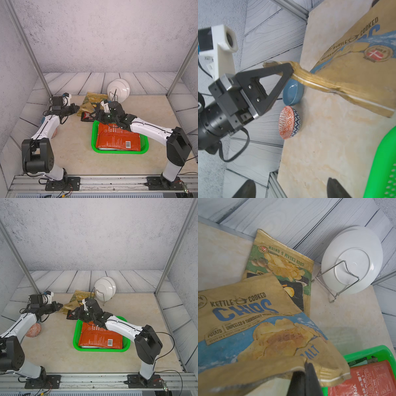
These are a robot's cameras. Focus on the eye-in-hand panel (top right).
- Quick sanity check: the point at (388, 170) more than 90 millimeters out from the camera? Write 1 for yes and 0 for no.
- 1
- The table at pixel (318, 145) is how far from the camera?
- 377 millimeters
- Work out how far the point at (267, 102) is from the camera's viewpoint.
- 176 millimeters
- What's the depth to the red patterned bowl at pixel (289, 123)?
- 466 millimeters
